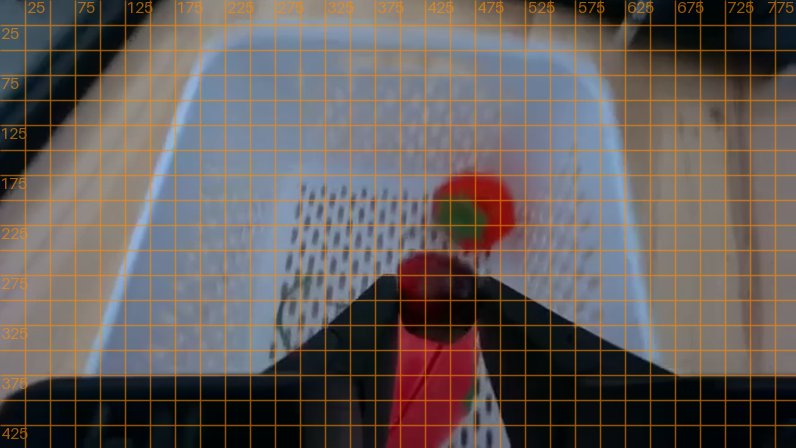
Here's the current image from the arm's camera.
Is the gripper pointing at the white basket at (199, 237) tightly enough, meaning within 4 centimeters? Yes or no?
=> no
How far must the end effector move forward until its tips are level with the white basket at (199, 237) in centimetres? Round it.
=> 4
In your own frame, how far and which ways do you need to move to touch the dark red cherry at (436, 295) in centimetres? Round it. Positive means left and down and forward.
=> 0, -1, -1
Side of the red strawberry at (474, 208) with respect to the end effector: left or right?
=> right
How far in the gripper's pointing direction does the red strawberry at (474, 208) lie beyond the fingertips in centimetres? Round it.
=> 8
